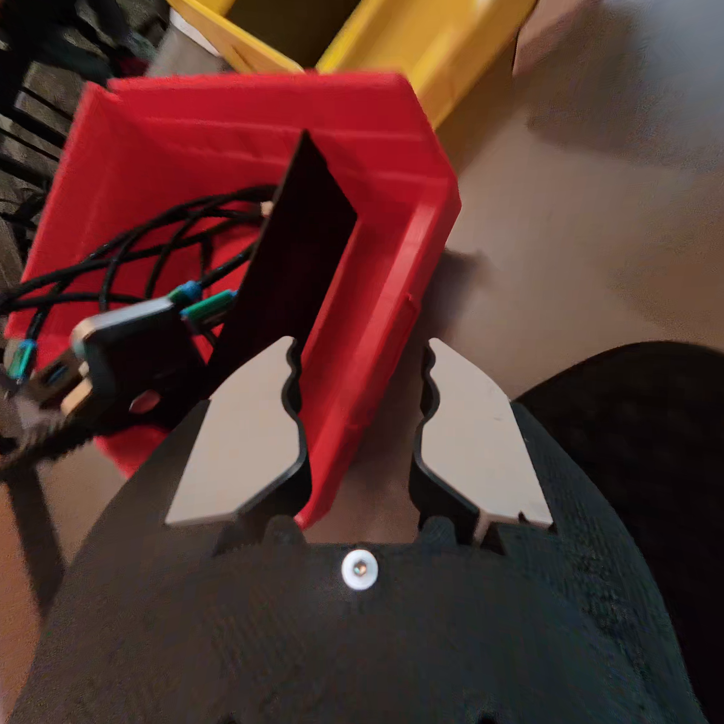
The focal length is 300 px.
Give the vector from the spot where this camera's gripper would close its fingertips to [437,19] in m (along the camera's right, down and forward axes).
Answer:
(0.057, -0.248, 0.084)

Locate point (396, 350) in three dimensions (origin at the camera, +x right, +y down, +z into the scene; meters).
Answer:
(0.020, -0.006, 0.175)

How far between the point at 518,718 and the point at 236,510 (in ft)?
0.173

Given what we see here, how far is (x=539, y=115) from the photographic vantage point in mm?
190

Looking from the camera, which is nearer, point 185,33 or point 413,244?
point 413,244

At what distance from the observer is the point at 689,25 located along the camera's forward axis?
0.532 ft

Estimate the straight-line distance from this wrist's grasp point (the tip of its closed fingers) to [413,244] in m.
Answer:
0.059

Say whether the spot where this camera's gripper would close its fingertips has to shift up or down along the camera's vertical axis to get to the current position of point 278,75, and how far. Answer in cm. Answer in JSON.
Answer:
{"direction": "up", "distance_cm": 12.7}

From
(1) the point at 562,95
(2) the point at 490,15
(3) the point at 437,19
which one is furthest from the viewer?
(3) the point at 437,19

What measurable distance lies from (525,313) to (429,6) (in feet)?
0.828

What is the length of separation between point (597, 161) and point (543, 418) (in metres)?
0.151

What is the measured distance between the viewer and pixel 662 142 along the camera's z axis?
16.1 cm

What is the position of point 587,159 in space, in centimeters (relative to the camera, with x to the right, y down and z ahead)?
(13.0, -11.7, 17.5)

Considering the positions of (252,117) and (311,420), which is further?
(311,420)

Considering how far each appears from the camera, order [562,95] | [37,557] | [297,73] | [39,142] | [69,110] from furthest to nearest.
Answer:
1. [39,142]
2. [69,110]
3. [37,557]
4. [562,95]
5. [297,73]

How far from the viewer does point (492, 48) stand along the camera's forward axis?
18.5 centimetres

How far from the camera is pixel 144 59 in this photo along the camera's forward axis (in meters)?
1.583

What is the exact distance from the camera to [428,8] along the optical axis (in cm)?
23.3

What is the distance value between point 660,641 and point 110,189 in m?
0.389

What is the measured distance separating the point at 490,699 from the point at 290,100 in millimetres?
211

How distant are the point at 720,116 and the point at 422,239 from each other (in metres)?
0.161

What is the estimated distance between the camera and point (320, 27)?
0.806 ft

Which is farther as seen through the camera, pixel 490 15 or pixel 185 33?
pixel 185 33

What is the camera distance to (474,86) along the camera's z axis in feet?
0.690

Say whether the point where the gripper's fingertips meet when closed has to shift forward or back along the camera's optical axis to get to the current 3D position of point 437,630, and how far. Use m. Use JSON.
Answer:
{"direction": "back", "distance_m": 0.101}

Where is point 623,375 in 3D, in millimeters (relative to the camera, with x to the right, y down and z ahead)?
(122, 6, 141)

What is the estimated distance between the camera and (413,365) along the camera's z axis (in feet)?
0.674
